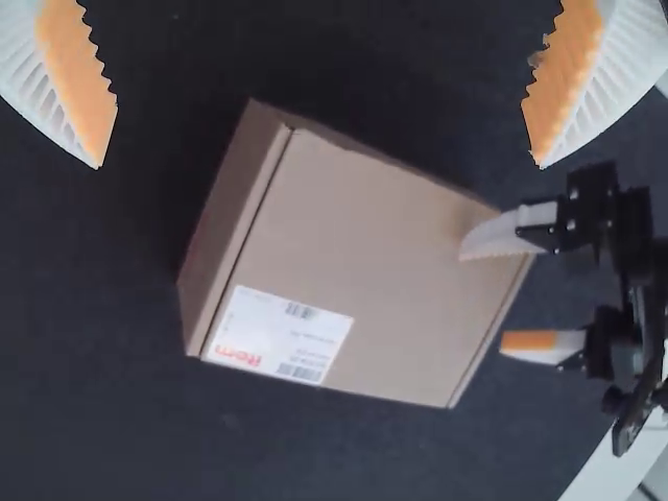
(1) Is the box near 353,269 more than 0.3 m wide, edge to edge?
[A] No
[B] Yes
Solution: A
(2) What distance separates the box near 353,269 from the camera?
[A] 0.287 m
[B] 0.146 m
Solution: A
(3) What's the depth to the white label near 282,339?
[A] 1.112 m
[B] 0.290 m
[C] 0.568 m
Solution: B
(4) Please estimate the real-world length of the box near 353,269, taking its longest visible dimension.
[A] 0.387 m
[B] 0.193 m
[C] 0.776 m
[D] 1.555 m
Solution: B
